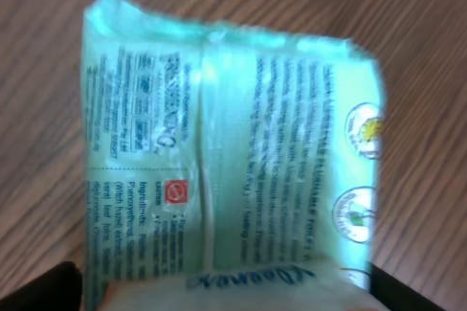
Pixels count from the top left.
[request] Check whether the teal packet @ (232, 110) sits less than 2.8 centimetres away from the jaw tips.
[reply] no
